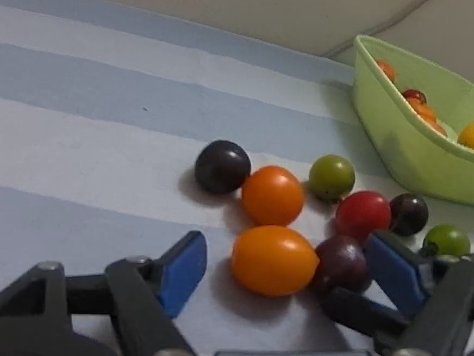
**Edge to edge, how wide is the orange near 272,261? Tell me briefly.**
The orange near 272,261: about 3.4 cm.

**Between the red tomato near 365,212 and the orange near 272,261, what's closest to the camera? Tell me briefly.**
Closer: the orange

